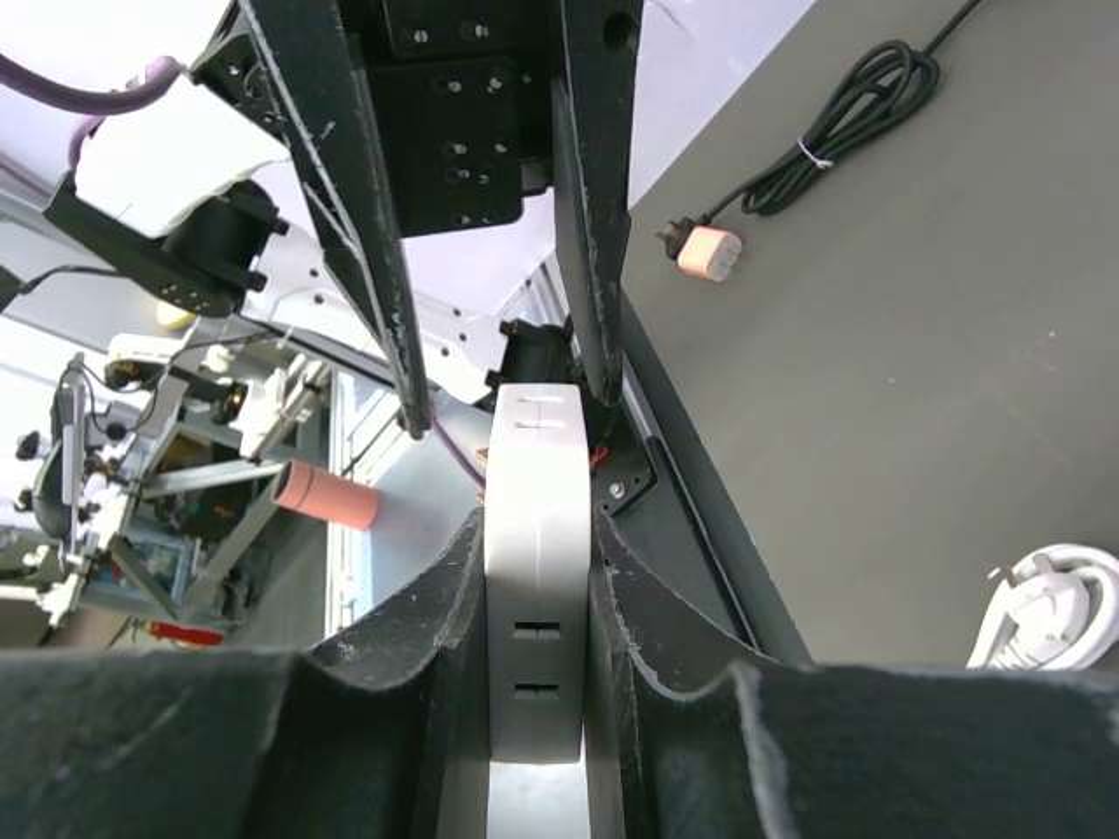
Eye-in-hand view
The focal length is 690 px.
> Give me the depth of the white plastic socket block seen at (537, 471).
108 mm from the camera.
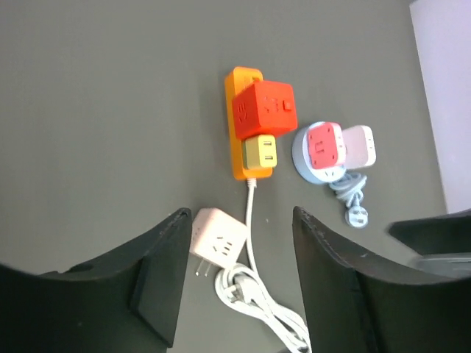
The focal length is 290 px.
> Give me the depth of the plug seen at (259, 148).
351 mm from the camera.
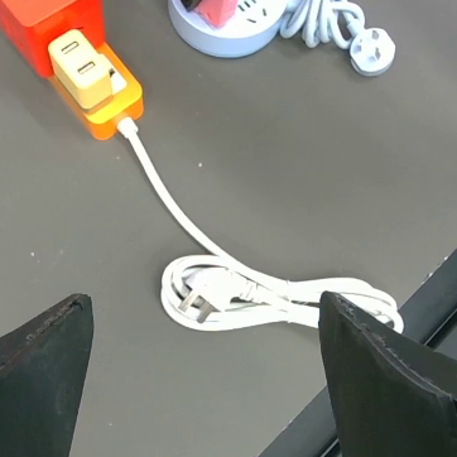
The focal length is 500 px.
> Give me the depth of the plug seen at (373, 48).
410 mm from the camera.
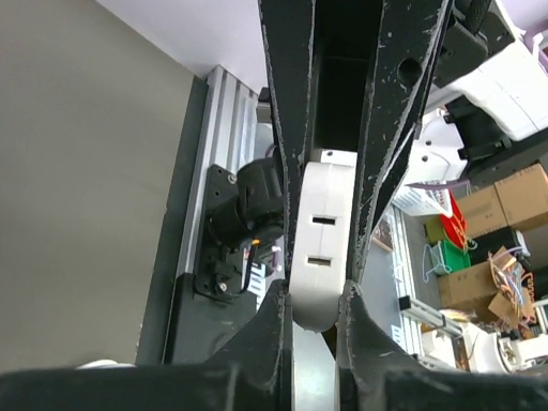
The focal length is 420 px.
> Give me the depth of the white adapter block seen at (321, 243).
131 mm from the camera.
